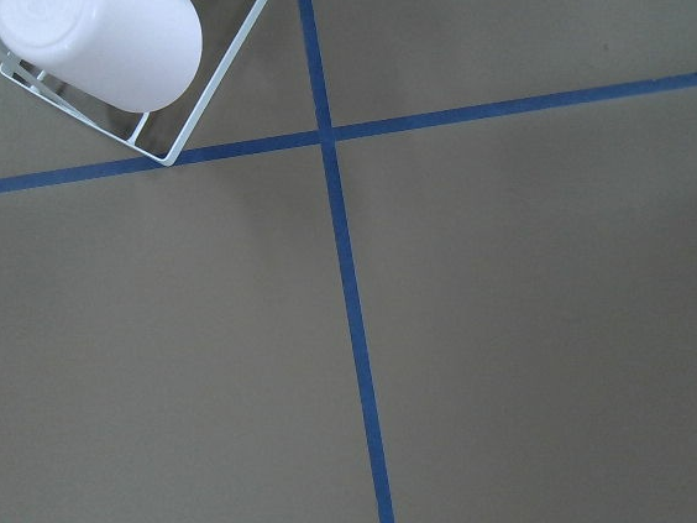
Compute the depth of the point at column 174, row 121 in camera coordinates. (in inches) 16
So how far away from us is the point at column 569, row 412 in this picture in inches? 16
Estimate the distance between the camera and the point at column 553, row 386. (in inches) 16
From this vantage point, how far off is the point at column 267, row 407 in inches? 15
